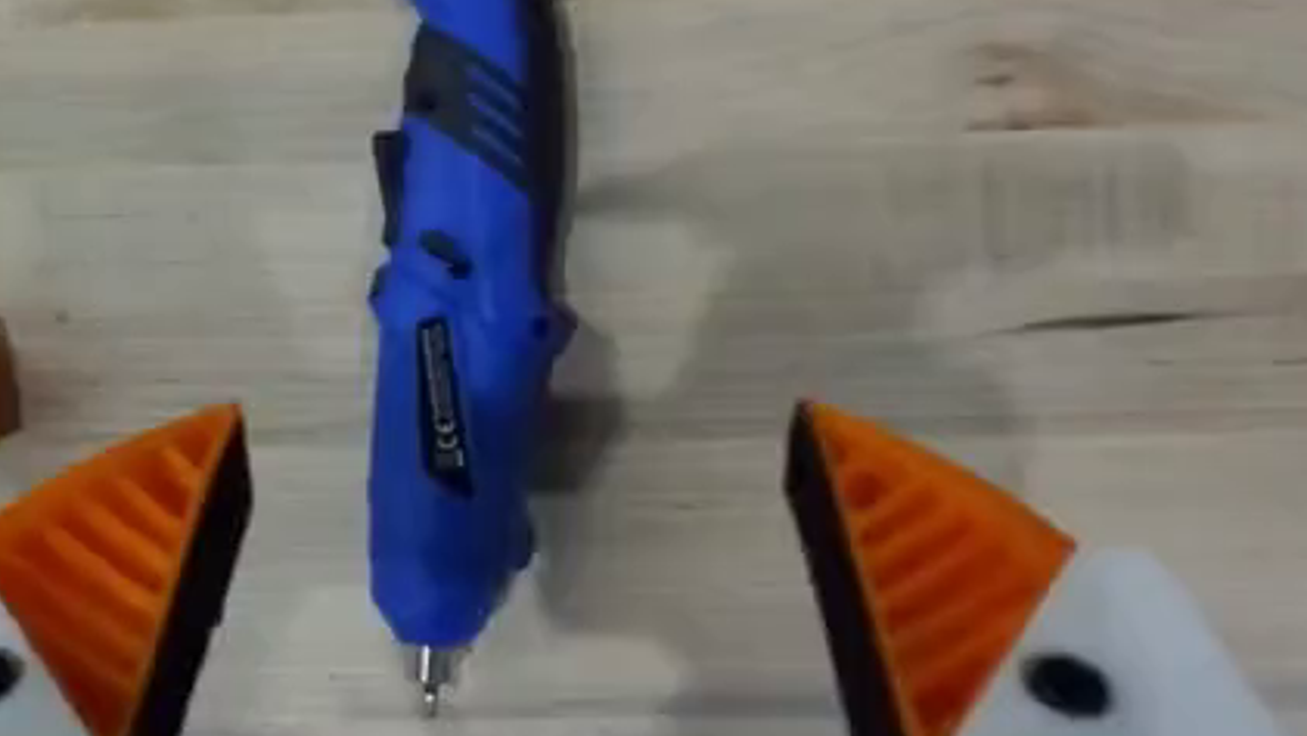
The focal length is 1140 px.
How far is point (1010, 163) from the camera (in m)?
0.34
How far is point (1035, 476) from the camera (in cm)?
34.8
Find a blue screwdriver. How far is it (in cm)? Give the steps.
Position in the image: (473, 324)
Opposite edges: (380, 327), (572, 327)
Size in pixels = 572 - 380 = 192 px
Real size ~ 5.7 cm
Distance from the camera = focal length * real size / size in pixels = 1140 * 5.7 / 192 = 33.8 cm
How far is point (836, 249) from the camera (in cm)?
34.9
